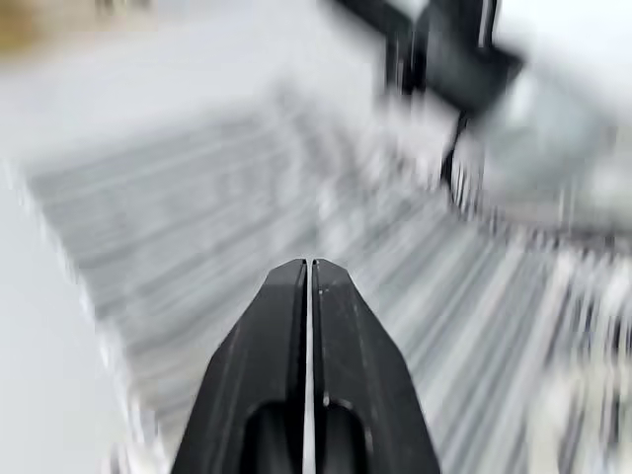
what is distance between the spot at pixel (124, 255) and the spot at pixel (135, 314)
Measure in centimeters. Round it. 5 centimeters
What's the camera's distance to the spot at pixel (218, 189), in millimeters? 248 millimeters
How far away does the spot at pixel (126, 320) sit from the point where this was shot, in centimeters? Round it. 17 centimeters
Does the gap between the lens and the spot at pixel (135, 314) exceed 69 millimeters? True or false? True
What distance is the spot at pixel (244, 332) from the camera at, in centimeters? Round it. 6 centimeters
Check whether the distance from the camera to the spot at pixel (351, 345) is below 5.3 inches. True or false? True
